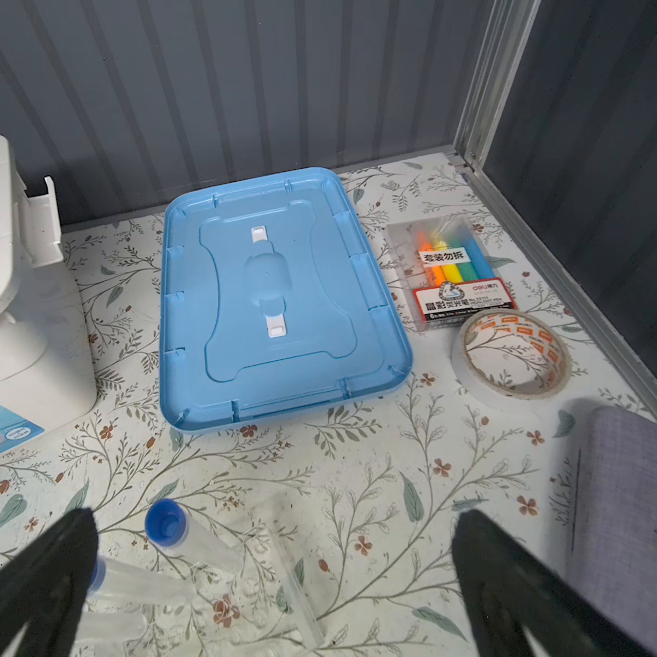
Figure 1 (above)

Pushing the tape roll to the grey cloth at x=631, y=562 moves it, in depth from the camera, closer
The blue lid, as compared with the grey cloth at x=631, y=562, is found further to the left in the image.
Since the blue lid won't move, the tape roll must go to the left in the image to meet it.
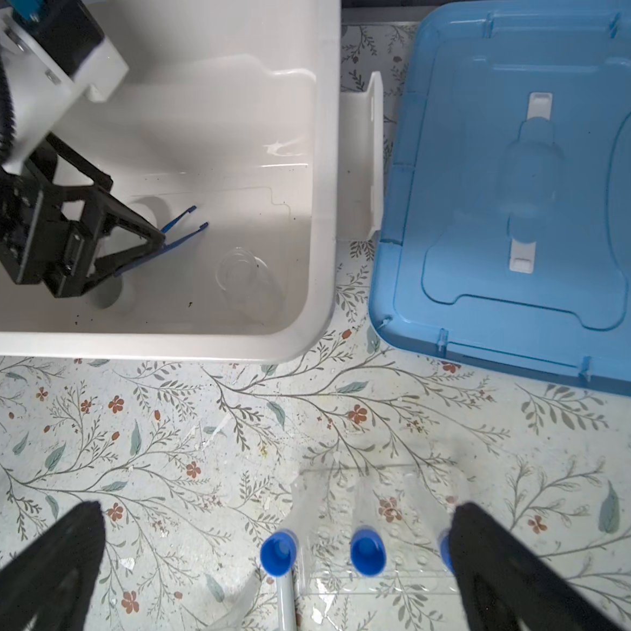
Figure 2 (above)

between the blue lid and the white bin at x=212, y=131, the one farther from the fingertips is the white bin.
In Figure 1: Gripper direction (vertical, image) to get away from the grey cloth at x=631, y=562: up.
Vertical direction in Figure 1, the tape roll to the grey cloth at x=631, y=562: down.
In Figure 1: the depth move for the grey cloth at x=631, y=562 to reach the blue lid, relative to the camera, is farther
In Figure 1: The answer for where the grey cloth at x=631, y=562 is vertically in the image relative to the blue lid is down.
